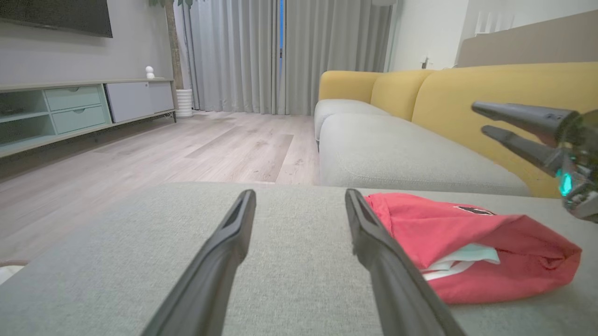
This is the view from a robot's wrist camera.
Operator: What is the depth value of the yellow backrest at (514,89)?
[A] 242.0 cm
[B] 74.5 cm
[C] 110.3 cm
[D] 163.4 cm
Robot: B
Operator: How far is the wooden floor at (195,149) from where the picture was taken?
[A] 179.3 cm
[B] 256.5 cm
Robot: A
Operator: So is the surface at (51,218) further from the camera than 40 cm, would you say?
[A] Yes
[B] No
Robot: A
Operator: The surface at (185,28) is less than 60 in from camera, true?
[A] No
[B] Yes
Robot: A
